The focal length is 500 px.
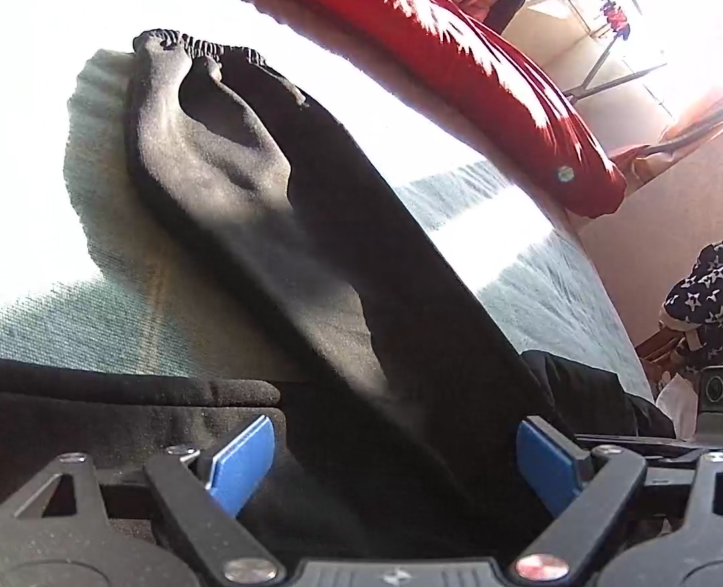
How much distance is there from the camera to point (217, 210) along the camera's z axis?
0.764 feet

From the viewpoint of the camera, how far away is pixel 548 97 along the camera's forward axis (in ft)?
3.069

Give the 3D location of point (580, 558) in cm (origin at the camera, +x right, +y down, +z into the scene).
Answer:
(3.0, 3.8, 5.8)

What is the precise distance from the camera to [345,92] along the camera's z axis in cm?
48.7

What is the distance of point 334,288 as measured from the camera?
9.88 inches

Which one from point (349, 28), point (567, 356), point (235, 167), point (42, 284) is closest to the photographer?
point (42, 284)

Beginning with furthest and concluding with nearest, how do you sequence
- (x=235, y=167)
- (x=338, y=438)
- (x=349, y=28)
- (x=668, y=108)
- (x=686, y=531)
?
(x=668, y=108) > (x=349, y=28) > (x=235, y=167) > (x=338, y=438) > (x=686, y=531)

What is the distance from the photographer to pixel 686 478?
0.080m

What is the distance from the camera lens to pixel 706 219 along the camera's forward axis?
5.262 ft

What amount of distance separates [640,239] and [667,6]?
1424 millimetres

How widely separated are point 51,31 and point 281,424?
264 millimetres

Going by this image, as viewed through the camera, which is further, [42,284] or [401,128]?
[401,128]

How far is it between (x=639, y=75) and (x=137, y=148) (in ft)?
8.288

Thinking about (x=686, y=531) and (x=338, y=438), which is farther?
(x=338, y=438)

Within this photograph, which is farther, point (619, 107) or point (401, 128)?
point (619, 107)

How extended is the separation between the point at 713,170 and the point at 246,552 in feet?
7.222

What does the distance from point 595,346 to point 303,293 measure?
52.2 centimetres

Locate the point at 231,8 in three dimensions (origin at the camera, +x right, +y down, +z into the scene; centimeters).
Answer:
(-13.1, -27.6, 41.7)

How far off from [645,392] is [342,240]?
0.702 metres

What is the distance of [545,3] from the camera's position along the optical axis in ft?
7.349

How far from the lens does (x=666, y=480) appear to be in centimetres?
8.2

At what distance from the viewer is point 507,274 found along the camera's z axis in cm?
51.1

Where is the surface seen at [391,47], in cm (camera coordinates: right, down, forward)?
(3.7, -34.4, 63.6)
